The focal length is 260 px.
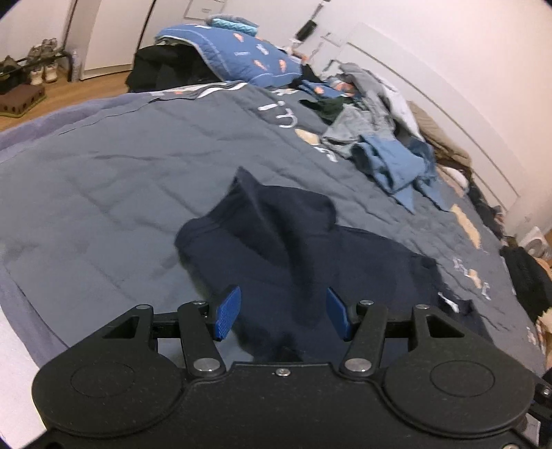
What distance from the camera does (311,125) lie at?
56.1 centimetres

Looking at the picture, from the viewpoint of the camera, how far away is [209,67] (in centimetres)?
62.8

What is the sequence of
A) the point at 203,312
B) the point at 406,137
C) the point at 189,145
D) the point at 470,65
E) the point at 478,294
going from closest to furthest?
the point at 203,312, the point at 189,145, the point at 478,294, the point at 406,137, the point at 470,65

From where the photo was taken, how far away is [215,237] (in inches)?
9.19

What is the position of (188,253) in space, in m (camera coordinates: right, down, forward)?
(-0.082, 0.021, 0.213)

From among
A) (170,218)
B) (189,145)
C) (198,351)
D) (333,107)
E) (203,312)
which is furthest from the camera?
(333,107)

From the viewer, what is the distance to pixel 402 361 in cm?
5.6

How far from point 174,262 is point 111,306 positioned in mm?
68

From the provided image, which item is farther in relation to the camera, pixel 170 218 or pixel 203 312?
pixel 170 218

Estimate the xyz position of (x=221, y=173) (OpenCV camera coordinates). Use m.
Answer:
(-0.078, -0.068, 0.313)

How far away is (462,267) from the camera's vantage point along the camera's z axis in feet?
1.732

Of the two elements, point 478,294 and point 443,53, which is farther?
point 443,53

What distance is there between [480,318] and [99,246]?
0.606 meters

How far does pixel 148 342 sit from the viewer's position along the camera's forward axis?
0.218 feet

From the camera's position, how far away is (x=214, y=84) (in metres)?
0.452

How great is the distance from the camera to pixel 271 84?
742 mm

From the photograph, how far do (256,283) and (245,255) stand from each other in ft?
0.095

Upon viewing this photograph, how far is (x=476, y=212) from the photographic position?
113.3 centimetres

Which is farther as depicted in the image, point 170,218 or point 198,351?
point 170,218

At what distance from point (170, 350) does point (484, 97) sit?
2025 millimetres

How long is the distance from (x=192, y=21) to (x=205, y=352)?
2.248m

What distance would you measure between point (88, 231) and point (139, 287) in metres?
0.072

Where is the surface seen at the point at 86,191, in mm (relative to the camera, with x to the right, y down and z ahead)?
(-194, -37, 198)
